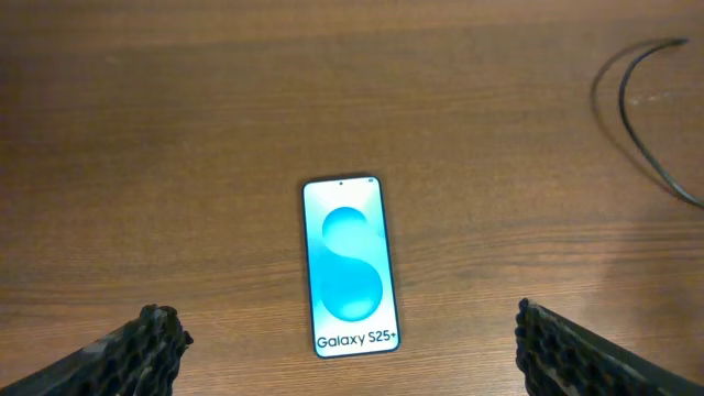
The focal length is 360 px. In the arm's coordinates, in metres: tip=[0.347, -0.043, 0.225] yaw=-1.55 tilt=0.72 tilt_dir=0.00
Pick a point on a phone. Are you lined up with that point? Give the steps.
Phone: at (350, 276)
Going straight down, the gripper lands at: (346, 304)
Gap right in the picture ≈ 0.004 m
Gap up in the picture ≈ 0.025 m
Picture right, in the arm's axes = (cos(yaw), sin(yaw)) = (cos(-1.55), sin(-1.55)) = (0.021, -1.000)
Picture up, in the arm's axes = (-sin(yaw), cos(yaw)) = (1.000, 0.021)
Move = gap right × picture right + gap up × picture up = 0.004 × (0.021, -1.000) + 0.025 × (1.000, 0.021) = (0.025, -0.003) m
Target = tip + move = (0.347, -0.043) + (0.025, -0.003) = (0.372, -0.046) m
Distance to move = √(0.025² + (-0.003)²) = 0.025 m
Lined up (within 0.02 m)? 0.025 ≥ 0.02, so no
